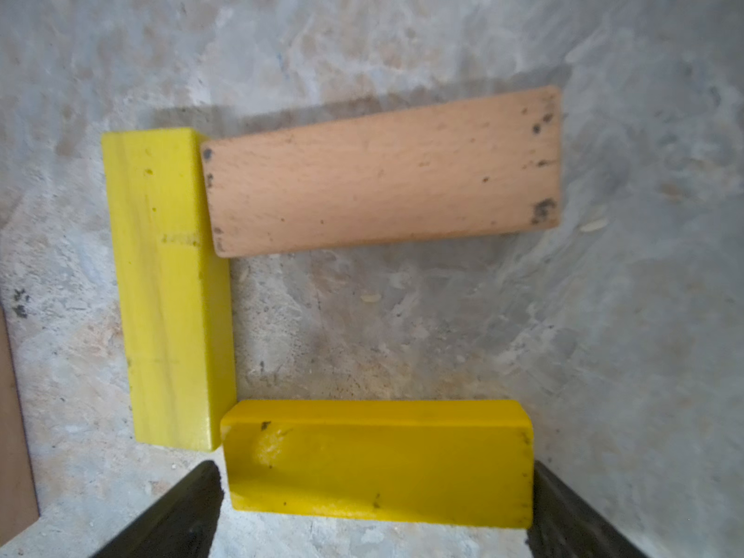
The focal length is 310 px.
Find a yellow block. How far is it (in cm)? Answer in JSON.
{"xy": [430, 461], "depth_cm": 8.5}
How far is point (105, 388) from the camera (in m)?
0.123
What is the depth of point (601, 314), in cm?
8.8
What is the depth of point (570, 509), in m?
0.072
